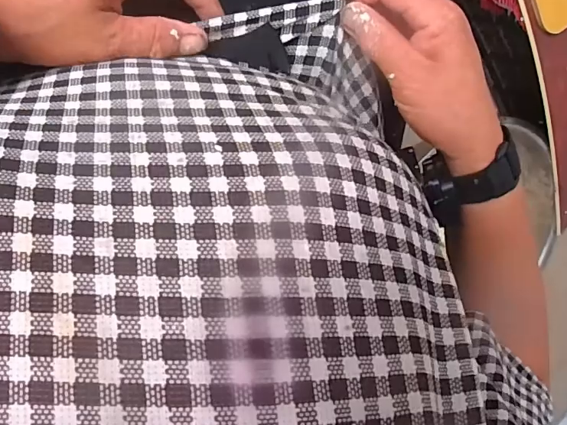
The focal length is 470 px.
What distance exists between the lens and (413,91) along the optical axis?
0.836ft

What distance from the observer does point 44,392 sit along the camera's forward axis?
0.357 ft

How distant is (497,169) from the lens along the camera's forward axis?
0.265 meters

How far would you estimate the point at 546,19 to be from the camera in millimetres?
603

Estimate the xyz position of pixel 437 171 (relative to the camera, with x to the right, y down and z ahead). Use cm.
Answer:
(9.9, -2.4, 28.7)

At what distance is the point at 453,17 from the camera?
0.242 meters

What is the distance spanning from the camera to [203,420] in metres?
0.122

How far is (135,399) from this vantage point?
0.388ft

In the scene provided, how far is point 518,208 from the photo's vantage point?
117.8 centimetres

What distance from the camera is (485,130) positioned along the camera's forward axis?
0.257 m
